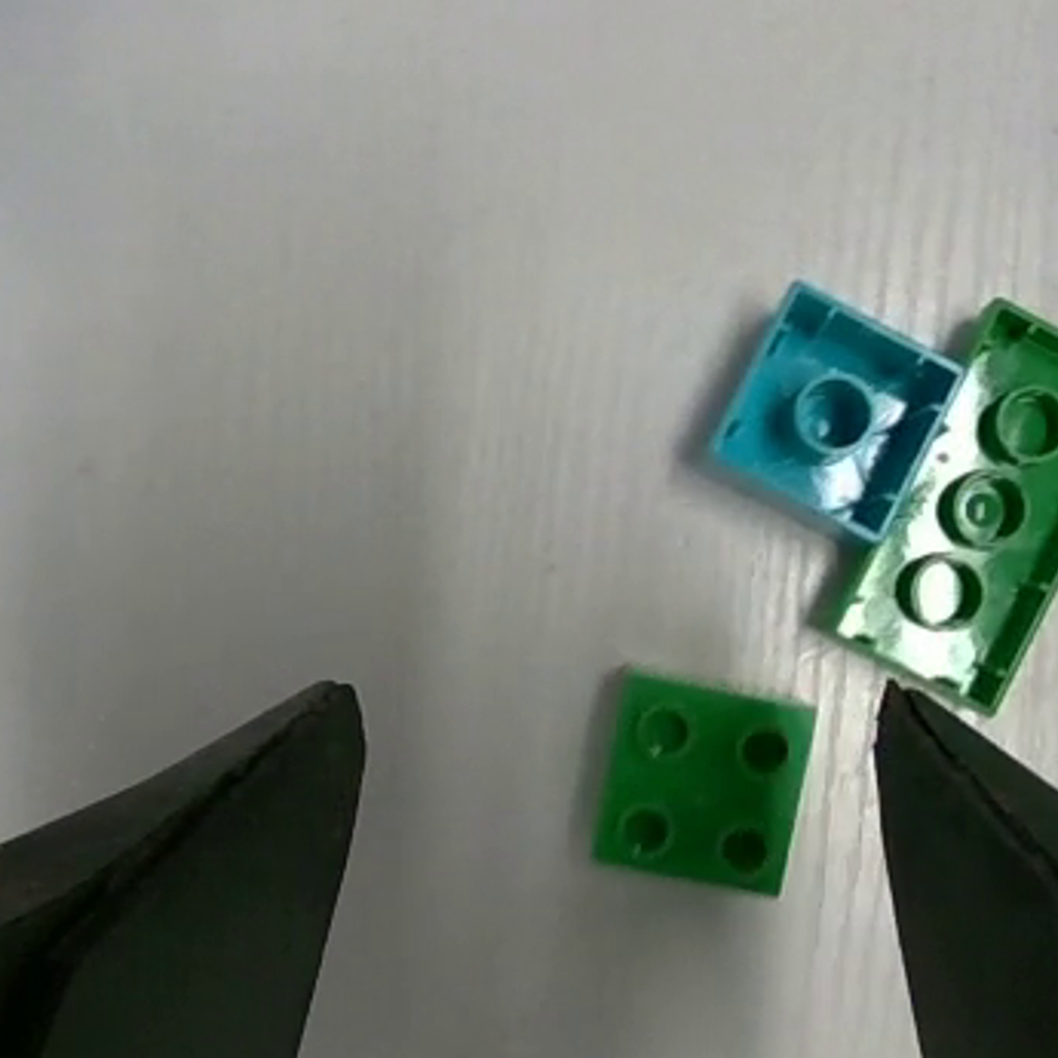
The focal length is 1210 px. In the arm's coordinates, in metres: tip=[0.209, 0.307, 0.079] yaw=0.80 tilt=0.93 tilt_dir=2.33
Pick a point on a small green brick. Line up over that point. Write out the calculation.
Small green brick: pixel (709, 765)
Going straight down, the gripper lands at: (610, 697)
Gap right in the picture ≈ 0.016 m
Gap up in the picture ≈ -0.011 m
Picture right, in the arm's axes = (cos(yaw), sin(yaw)) = (cos(0.80), sin(0.80)) = (0.697, 0.717)
Picture up, in the arm's axes = (-sin(yaw), cos(yaw)) = (-0.717, 0.697)
Move = gap right × picture right + gap up × picture up = 0.016 × (0.697, 0.717) + (-0.011) × (-0.717, 0.697) = (0.019, 0.004) m
Target = tip + move = (0.209, 0.307) + (0.019, 0.004) = (0.228, 0.311) m
Distance to move = √(0.019² + 0.004²) = 0.019 m
Lined up before the move (within 0.02 m)? 0.019 < 0.02, so yes
